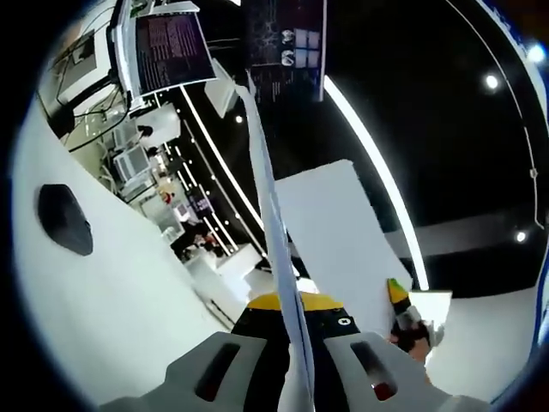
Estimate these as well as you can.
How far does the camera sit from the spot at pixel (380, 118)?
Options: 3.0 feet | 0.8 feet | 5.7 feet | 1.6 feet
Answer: 5.7 feet
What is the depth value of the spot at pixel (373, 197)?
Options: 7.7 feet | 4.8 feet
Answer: 7.7 feet
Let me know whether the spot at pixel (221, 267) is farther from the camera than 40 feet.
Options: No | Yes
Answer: No
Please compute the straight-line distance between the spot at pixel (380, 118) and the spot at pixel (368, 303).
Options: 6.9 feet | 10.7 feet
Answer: 6.9 feet
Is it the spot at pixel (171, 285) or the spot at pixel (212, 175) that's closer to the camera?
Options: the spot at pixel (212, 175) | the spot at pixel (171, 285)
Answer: the spot at pixel (171, 285)
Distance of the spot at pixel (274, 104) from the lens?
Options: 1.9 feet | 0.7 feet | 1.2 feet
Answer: 1.9 feet
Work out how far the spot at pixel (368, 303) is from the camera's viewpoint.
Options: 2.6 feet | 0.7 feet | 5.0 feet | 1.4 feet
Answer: 0.7 feet
